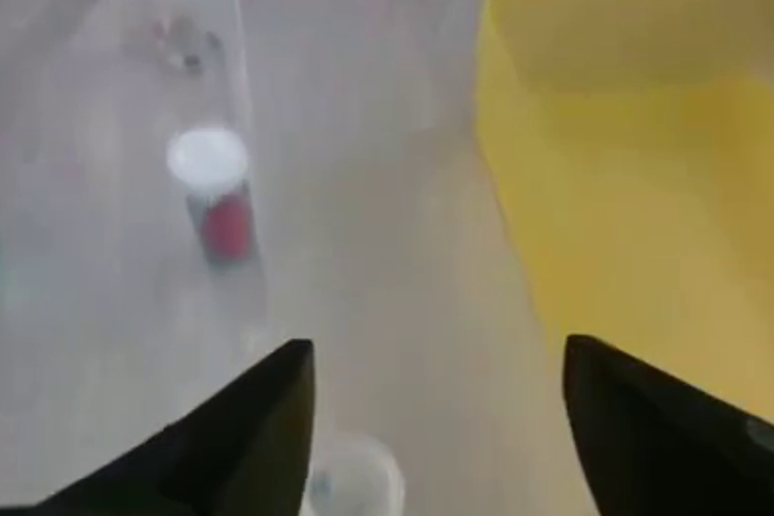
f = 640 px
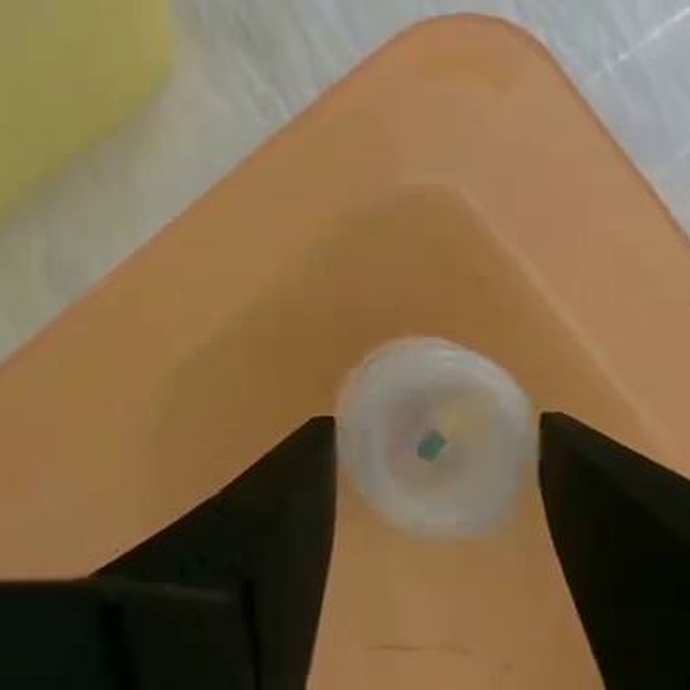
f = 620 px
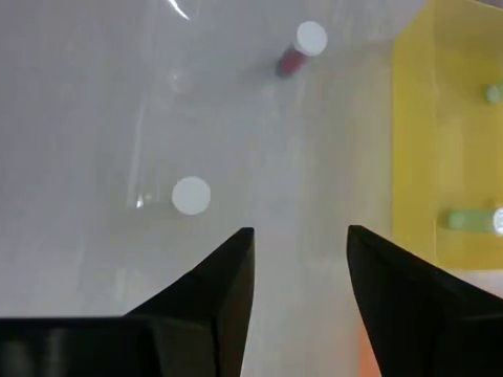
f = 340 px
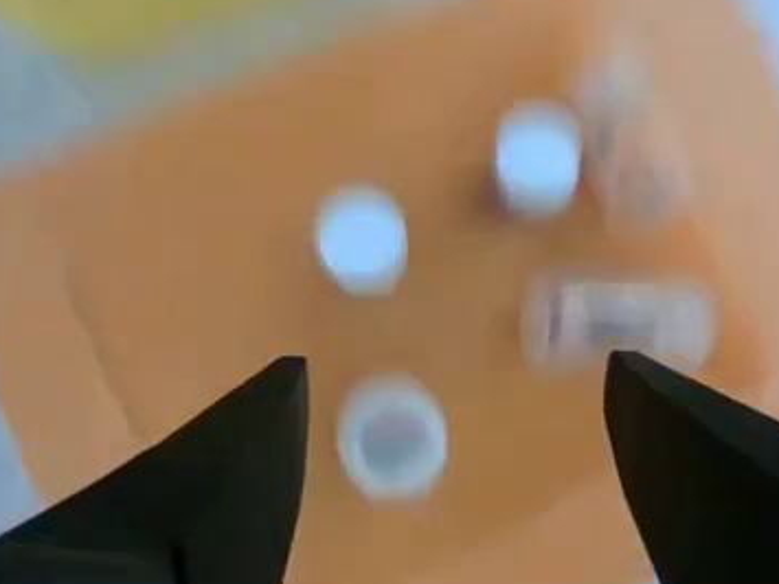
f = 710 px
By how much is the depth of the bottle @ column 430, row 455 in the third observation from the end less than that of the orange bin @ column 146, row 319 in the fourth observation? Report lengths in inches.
4.7 inches
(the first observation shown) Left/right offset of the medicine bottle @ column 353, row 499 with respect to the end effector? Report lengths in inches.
left: 1.0 inches
